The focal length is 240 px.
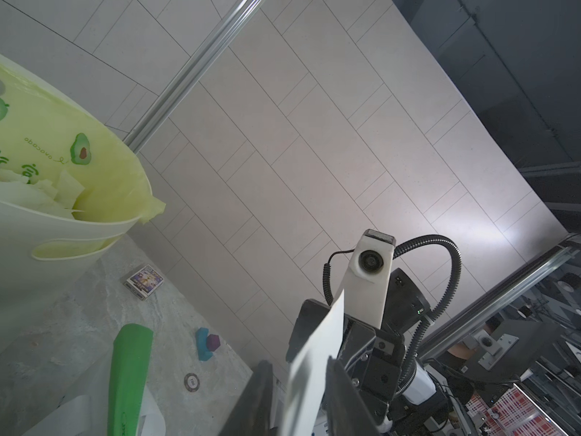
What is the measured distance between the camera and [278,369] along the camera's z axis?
77.7 centimetres

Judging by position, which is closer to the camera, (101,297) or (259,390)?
(259,390)

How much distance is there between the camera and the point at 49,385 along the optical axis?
370 mm

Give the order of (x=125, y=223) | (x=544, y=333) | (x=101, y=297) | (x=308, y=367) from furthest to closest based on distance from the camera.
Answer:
(x=544, y=333)
(x=101, y=297)
(x=125, y=223)
(x=308, y=367)

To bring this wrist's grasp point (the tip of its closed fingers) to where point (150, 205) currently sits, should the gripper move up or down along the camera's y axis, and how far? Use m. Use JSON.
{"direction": "up", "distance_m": 0.069}

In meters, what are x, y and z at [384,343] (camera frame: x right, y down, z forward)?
(0.095, 0.119, 0.236)

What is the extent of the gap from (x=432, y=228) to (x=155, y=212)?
68.4 centimetres

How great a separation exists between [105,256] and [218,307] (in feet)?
1.088

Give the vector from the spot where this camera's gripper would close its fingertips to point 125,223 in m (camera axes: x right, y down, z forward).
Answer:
(-0.191, -0.048, 0.191)

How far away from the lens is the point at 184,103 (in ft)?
2.342

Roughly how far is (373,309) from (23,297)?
1.203 ft

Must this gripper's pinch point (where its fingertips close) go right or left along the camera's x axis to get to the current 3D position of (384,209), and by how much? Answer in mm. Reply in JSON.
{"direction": "right", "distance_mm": 267}

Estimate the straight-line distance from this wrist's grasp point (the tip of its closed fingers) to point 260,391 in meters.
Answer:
0.025

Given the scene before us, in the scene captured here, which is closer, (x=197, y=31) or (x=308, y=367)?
(x=308, y=367)

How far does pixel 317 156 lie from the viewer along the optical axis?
2.272ft

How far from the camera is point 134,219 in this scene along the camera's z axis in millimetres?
298

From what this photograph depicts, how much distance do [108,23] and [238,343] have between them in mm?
793

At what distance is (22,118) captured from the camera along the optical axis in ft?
1.172

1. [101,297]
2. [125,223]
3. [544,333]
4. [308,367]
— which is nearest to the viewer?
[308,367]

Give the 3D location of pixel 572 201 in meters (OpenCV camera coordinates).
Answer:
(2.241, -0.123, 1.842)

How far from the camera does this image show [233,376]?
0.650 metres

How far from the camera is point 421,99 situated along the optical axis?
647mm

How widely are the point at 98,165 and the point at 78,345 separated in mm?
299

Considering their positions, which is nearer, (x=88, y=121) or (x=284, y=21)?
(x=88, y=121)

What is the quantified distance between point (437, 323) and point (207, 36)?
985mm

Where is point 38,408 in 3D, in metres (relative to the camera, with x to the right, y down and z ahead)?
(-0.354, 0.251, 0.344)

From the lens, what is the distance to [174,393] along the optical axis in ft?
1.645
